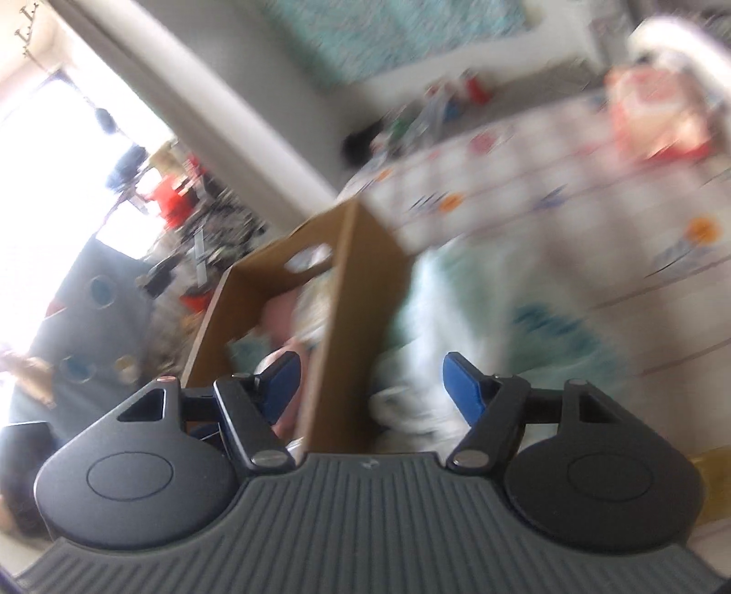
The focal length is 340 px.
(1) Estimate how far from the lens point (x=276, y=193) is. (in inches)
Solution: 76.0 in
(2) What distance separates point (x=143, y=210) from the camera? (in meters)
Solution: 2.401 m
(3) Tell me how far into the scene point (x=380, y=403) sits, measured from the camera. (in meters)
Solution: 0.259 m
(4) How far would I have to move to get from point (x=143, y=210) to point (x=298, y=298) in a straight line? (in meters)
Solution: 2.682 m
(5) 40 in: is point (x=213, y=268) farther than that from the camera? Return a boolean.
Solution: true
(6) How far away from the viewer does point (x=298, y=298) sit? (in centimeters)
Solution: 53.4 cm
